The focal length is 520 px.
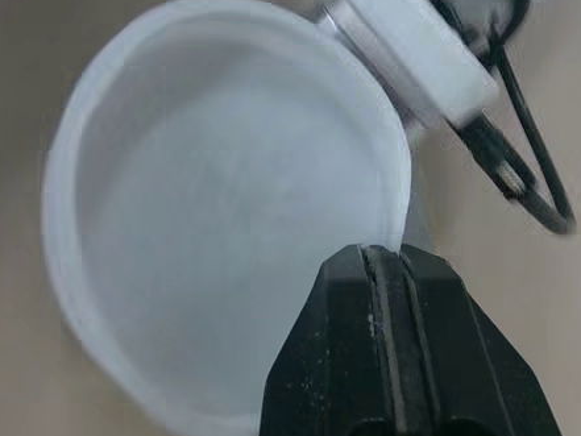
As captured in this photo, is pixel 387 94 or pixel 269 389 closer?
pixel 269 389

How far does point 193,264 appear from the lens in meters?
0.100

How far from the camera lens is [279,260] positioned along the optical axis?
106 millimetres

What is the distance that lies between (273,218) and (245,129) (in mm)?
20

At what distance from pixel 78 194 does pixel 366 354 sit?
6.3 centimetres

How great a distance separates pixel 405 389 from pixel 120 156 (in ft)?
0.227

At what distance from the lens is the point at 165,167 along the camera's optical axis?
0.345ft

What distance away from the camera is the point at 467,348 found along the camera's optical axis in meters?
0.063

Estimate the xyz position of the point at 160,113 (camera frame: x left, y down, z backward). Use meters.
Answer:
(0.026, -0.021, -0.105)

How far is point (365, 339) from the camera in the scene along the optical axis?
64 mm

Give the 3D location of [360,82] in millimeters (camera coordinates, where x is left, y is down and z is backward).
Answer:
(-15, -29, -109)

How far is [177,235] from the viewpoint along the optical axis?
10.0 centimetres

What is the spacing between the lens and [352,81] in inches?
4.28

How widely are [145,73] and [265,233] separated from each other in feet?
0.126

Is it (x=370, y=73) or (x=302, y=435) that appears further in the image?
(x=370, y=73)

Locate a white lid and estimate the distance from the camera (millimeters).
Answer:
(223, 207), 107 millimeters

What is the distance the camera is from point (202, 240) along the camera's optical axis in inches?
4.04
